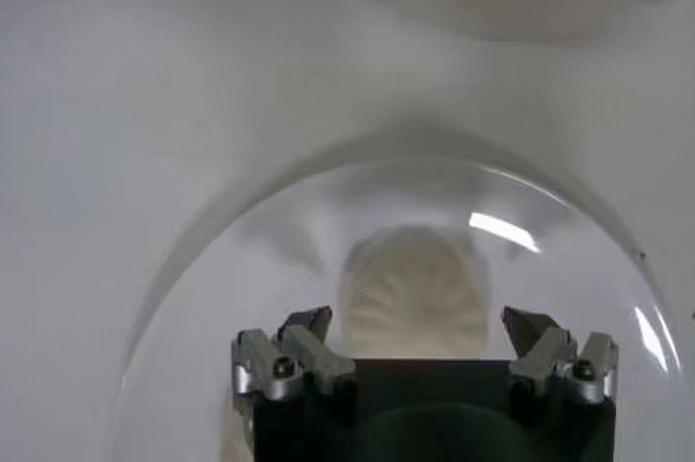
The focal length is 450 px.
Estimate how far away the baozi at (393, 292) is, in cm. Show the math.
Physical span ≈ 8.8 cm
Edge pixels: (339, 292), (488, 292)
Apparent span = 488 - 339 = 149 px
Depth = focal length * physical span / apparent span = 450 * 8.8 / 149 = 26.6 cm
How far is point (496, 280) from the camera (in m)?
0.27
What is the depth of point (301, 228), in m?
0.25
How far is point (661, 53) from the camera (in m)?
0.30
